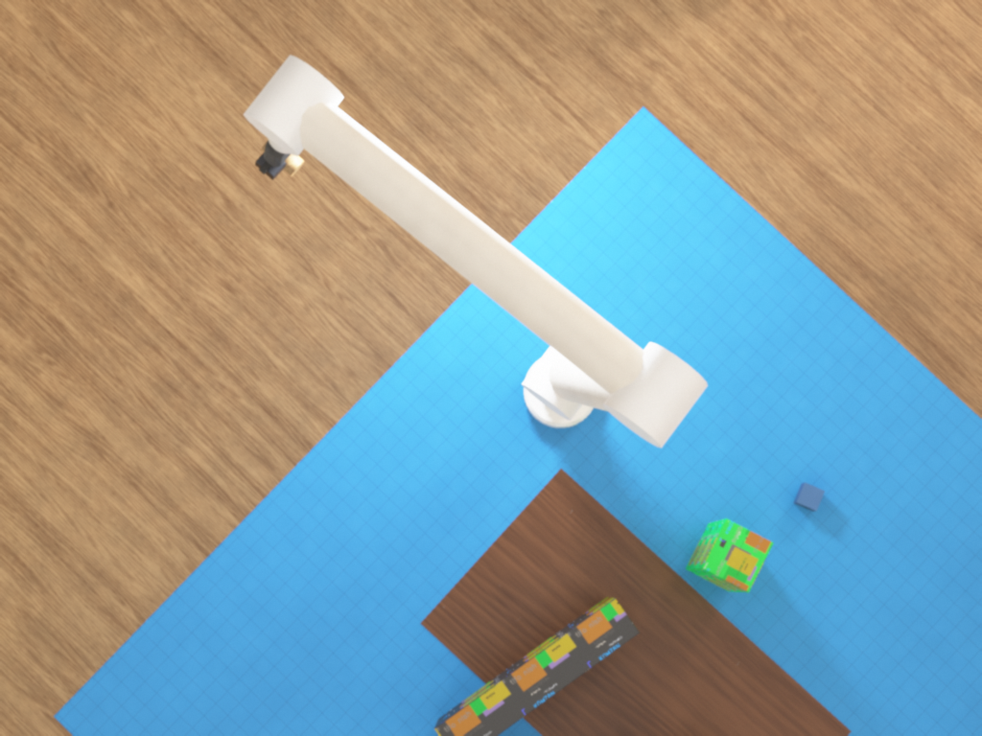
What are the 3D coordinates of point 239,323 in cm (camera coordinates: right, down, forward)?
(-46.2, -8.2, 345.3)

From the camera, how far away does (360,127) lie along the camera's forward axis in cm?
213.0

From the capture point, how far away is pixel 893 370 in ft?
8.700

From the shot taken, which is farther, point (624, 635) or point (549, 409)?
point (549, 409)

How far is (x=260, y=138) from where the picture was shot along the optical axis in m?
3.492

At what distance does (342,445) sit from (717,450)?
52.6 centimetres

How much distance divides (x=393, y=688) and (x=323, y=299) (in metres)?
1.042

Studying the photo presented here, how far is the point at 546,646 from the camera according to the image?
2466 millimetres

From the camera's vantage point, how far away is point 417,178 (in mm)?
2107

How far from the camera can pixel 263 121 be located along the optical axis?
2.116 meters

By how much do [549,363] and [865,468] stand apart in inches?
20.40

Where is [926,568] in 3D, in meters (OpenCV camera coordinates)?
(0.607, 0.280, 2.620)

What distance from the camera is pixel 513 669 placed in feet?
8.124

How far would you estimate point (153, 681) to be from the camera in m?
2.604

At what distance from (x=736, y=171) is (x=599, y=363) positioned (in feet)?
4.986

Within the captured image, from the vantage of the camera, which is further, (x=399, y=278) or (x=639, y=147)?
(x=399, y=278)

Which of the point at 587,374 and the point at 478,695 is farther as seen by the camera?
the point at 478,695

